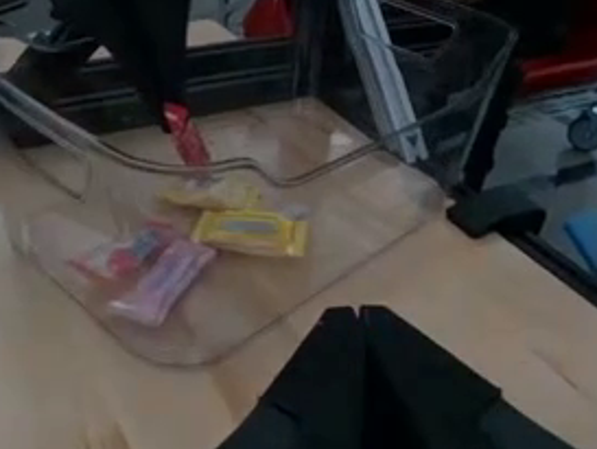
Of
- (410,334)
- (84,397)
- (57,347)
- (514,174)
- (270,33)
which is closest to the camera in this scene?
(410,334)

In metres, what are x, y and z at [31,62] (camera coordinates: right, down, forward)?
(-0.160, -0.097, 0.419)

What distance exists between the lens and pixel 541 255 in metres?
0.400

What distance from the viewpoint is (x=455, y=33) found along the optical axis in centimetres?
40.2

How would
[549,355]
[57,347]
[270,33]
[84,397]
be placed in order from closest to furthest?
[84,397], [57,347], [549,355], [270,33]

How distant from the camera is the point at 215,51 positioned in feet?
1.786

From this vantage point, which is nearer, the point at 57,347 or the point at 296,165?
the point at 57,347

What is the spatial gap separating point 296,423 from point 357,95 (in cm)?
44.7

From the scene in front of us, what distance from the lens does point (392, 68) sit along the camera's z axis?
0.479 m

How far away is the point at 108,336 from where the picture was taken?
12.33 inches

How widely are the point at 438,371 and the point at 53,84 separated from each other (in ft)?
1.316

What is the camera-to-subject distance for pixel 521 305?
36.2cm

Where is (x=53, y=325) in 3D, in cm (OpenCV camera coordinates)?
(-11.0, 4.5, 31.6)

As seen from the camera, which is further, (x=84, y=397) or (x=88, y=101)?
(x=88, y=101)

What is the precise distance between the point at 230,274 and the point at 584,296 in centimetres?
18.7

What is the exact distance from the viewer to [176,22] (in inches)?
13.07

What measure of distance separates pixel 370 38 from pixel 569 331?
0.778 ft

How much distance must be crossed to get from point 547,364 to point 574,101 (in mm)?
2274

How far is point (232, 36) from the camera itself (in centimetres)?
58.2

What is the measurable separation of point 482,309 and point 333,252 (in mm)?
82

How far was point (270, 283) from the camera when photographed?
1.165ft

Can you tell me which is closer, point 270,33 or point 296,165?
point 296,165

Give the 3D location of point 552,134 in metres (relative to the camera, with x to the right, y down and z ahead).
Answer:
(0.900, -0.319, 2.529)
